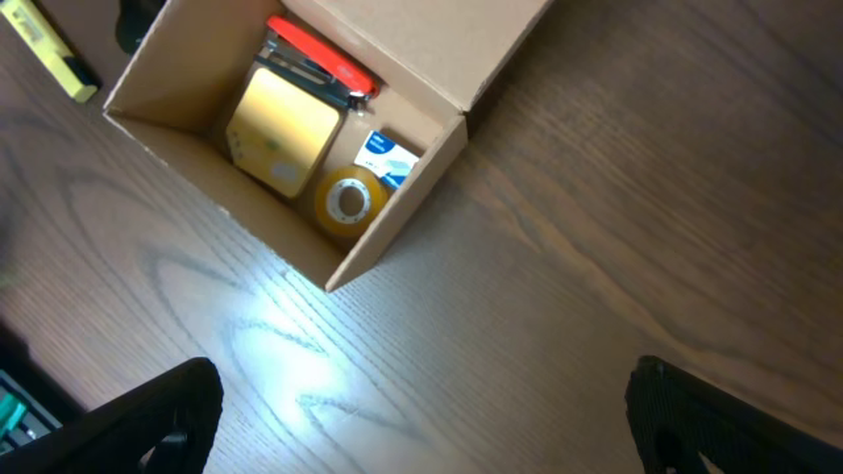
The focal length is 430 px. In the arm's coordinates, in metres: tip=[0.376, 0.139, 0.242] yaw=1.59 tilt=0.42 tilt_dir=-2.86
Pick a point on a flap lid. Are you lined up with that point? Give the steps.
Flap lid: pixel (452, 38)
Going straight down, the gripper lands at: (456, 271)
Gap right in the picture: about 0.001 m
Gap up in the picture: about 0.140 m
Picture right, in the arm's axes = (cos(yaw), sin(yaw)) = (cos(1.59), sin(1.59)) = (-0.019, 1.000)
Picture up, in the arm's axes = (-sin(yaw), cos(yaw)) = (-1.000, -0.019)
Move = gap right * picture right + gap up * picture up = 0.001 * (-0.019, 1.000) + 0.140 * (-1.000, -0.019) = (-0.140, -0.002) m
Target = tip + move = (0.376, 0.139) + (-0.140, -0.002) = (0.236, 0.137) m
Distance to move = sqrt((-0.140)^2 + (-0.002)^2) = 0.140 m
Lined up (within 0.02 m)? 0.140 >= 0.02, so no
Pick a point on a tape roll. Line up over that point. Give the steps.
Tape roll: pixel (352, 178)
Going straight down, the gripper lands at: (456, 271)
Gap right in the picture: about -0.081 m
Gap up in the picture: about 0.074 m
Picture right, in the arm's axes = (cos(yaw), sin(yaw)) = (cos(1.59), sin(1.59)) = (-0.019, 1.000)
Picture up, in the arm's axes = (-sin(yaw), cos(yaw)) = (-1.000, -0.019)
Move = gap right * picture right + gap up * picture up = -0.081 * (-0.019, 1.000) + 0.074 * (-1.000, -0.019) = (-0.072, -0.082) m
Target = tip + move = (0.376, 0.139) + (-0.072, -0.082) = (0.304, 0.057) m
Distance to move = sqrt((-0.072)^2 + (-0.082)^2) = 0.109 m
Already lined up (within 0.02 m)? 0.109 >= 0.02, so no
